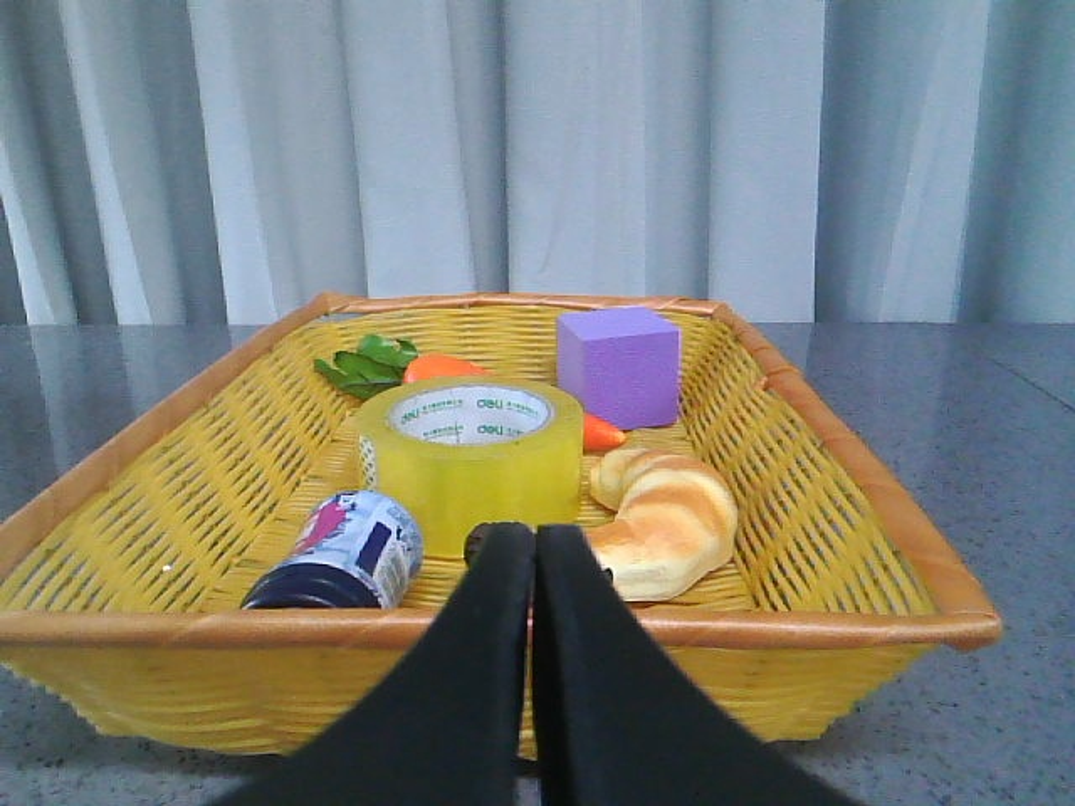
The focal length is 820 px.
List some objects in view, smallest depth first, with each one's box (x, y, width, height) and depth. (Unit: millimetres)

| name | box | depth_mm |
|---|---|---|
| yellow basket | [0, 294, 1001, 460] | 281 |
| croissant | [586, 448, 151, 153] | 321 |
| yellow tape roll | [358, 378, 225, 179] | 354 |
| orange carrot | [583, 413, 44, 39] | 458 |
| purple cube | [558, 306, 124, 124] | 479 |
| orange carrot | [401, 353, 88, 30] | 493 |

